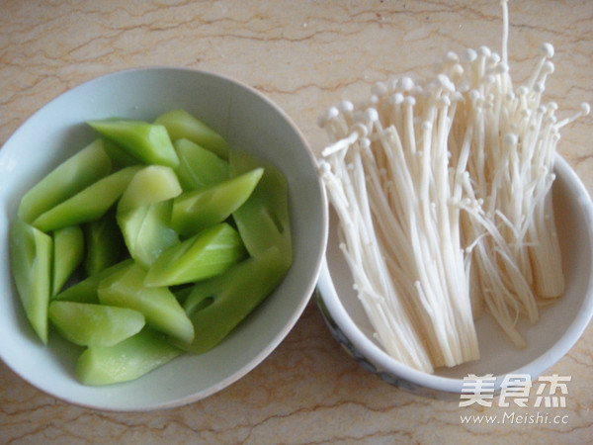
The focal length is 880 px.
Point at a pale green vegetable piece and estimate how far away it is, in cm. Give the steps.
Pixel: (32, 272)
Edges: (24, 222), (43, 342)
Span in the image = √((43 − 24)² + (342 − 222)²) = 121 px
True span ≈ 5.8 cm
Depth = focal length × true span / span in the image = 880 × 5.8 / 121 = 42.2 cm
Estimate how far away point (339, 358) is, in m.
0.47
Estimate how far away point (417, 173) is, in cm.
45.9
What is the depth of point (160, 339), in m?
0.42
